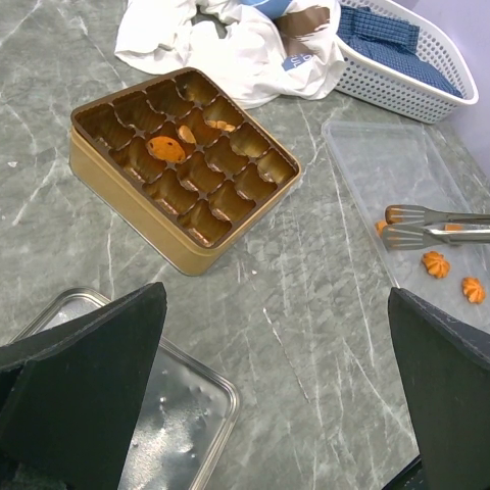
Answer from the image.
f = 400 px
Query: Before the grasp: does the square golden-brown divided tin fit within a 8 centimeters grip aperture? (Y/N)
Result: N
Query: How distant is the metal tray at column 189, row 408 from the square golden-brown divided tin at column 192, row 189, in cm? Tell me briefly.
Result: 21.7 centimeters or so.
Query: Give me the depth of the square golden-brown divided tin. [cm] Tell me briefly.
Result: Roughly 42.3 centimeters from the viewpoint.
